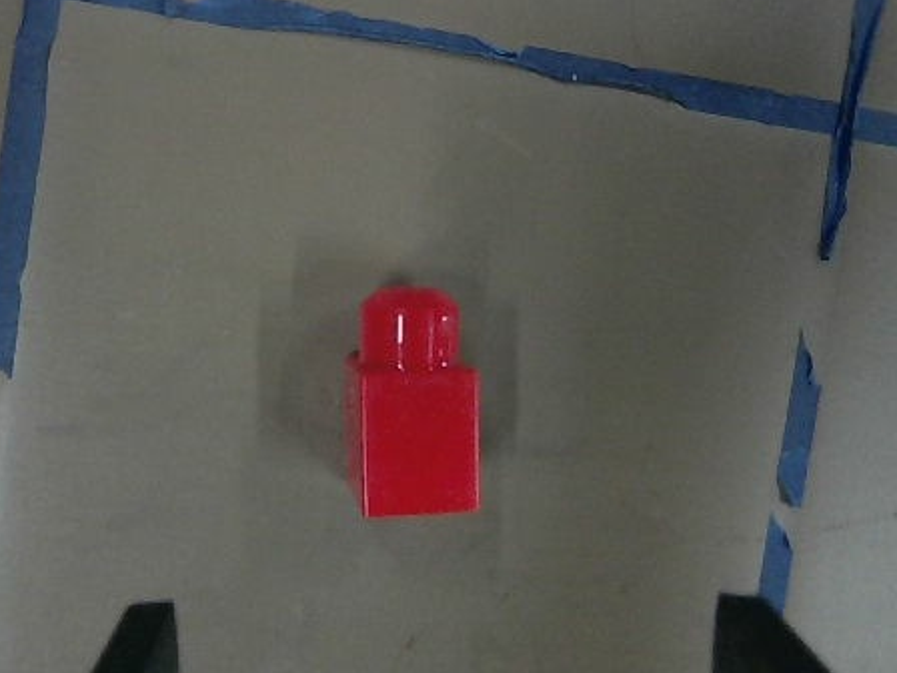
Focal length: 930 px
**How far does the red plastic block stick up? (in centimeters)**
3.3

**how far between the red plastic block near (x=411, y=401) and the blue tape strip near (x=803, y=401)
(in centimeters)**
13.5

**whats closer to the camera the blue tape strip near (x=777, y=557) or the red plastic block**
red plastic block

